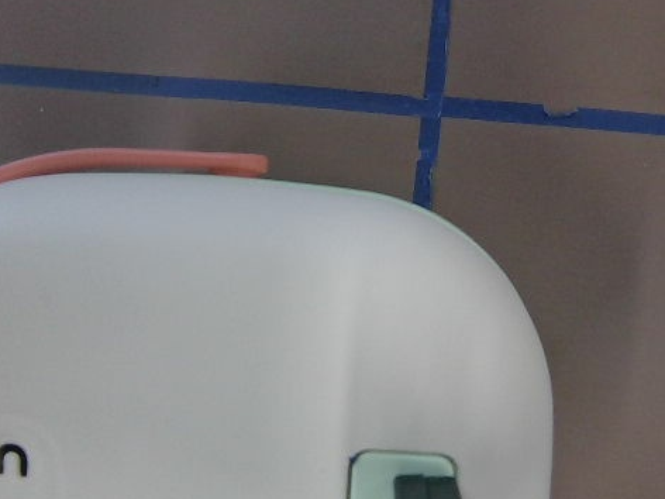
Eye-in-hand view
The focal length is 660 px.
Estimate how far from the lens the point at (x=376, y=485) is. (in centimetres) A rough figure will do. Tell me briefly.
Roughly 16 cm.
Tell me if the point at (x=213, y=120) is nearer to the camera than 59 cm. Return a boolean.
true
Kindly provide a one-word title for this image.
Closeup
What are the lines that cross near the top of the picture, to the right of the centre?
They are strips of blue tape on a brown surface.
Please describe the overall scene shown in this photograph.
A smooth white object with a rounded corner fills much of the lower left of the view, with a pale green piece set into it near the bottom edge. A reddish, curved strip runs along its upper side. Behind it is a brown surface marked with crossing lines of blue tape.
